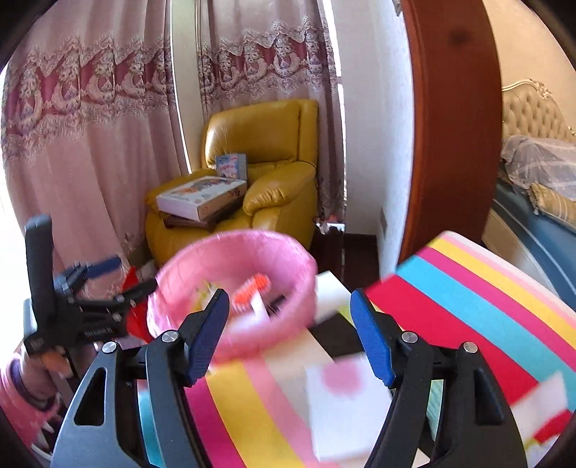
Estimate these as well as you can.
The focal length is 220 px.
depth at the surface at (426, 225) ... 54 centimeters
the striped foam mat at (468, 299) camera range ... 23 centimeters
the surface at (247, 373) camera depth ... 20 centimeters
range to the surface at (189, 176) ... 127 centimeters
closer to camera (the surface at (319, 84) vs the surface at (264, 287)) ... the surface at (264, 287)
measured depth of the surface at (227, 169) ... 121 centimeters
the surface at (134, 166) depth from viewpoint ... 105 centimeters
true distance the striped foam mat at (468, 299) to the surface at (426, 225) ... 36 centimeters
